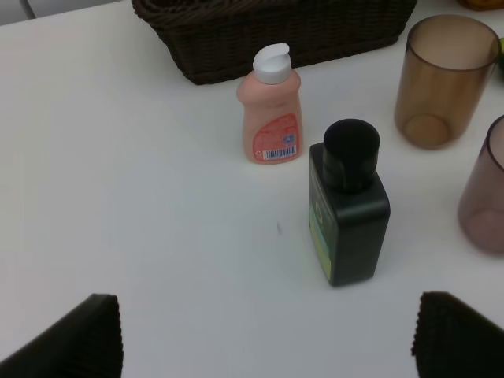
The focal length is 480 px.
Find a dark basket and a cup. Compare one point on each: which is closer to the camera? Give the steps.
Dark basket: at (214, 38), depth: about 46.6 cm
Cup: at (452, 50), depth: about 41.1 cm
Comparison: 41.1 < 46.6
Closer: cup
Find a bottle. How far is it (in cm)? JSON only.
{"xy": [349, 200], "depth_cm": 28.9}
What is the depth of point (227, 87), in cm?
51.8
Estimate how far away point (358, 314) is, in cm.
36.5
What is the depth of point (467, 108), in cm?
39.0
